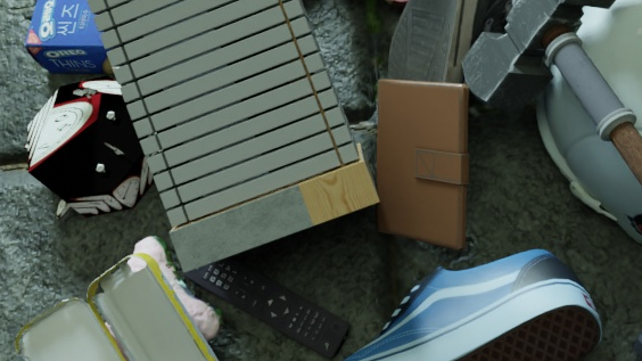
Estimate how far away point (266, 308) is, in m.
0.81
